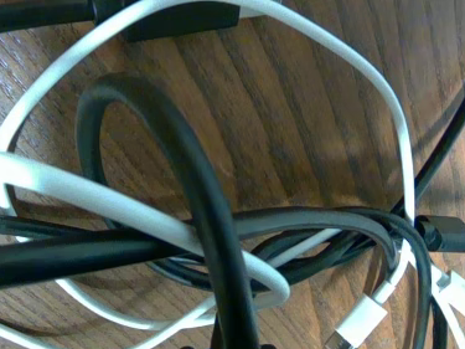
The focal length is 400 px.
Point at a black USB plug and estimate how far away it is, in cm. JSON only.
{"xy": [450, 235], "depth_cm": 14.2}
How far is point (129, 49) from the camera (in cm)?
9.5
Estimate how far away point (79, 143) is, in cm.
9.4
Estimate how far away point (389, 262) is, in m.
0.140
